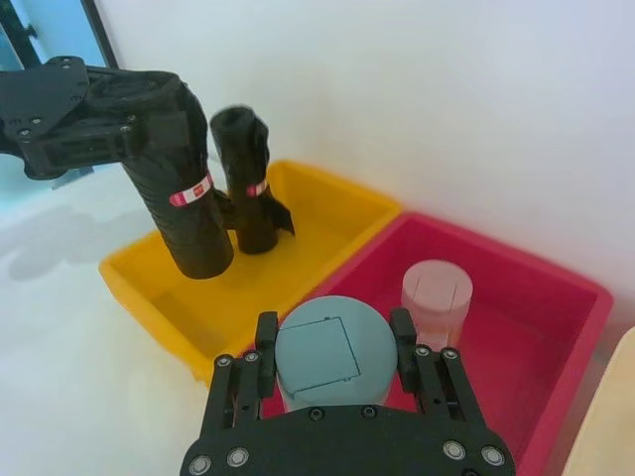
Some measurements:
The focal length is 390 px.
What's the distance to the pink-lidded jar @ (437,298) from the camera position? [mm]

276 mm

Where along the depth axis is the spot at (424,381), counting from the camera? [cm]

13.4 cm

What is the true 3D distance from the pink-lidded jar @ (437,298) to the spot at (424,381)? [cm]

15.0 cm

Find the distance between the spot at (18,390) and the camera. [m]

0.355 m

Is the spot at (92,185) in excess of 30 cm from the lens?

yes

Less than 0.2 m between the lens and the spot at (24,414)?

no

